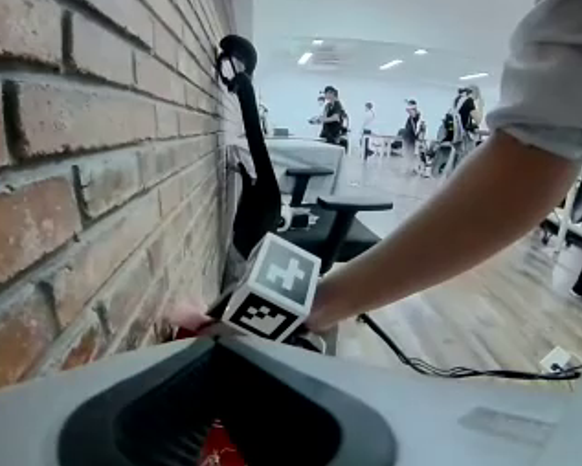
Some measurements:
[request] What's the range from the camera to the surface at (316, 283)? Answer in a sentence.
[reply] From the lens, the surface at (316, 283) is about 11.1 inches away.
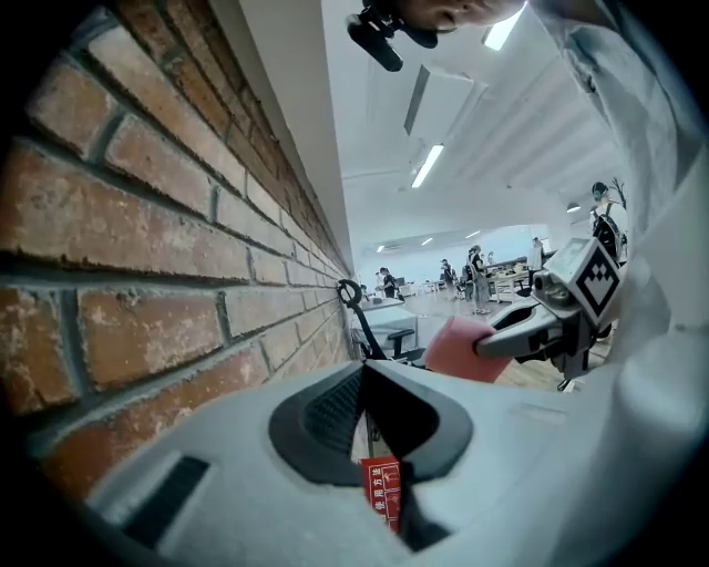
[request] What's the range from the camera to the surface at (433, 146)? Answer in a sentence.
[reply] From the lens, the surface at (433, 146) is about 79.1 inches away.
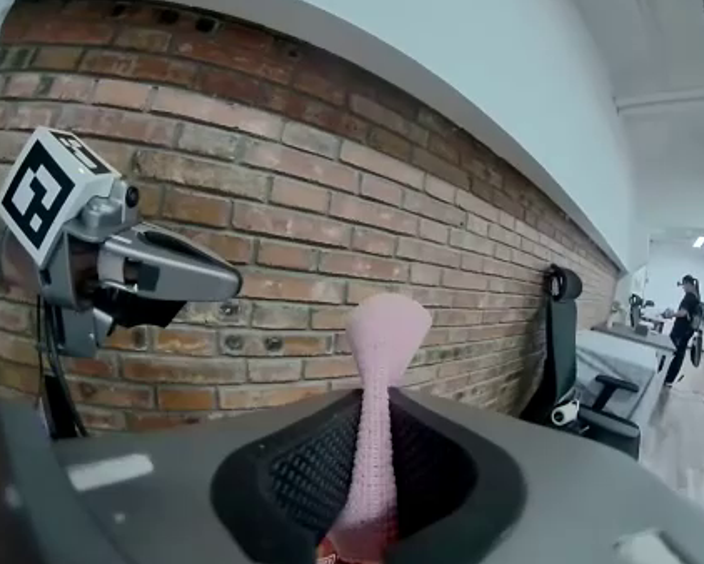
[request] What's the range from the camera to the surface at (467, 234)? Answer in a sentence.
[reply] From the lens, the surface at (467, 234) is about 28.3 inches away.
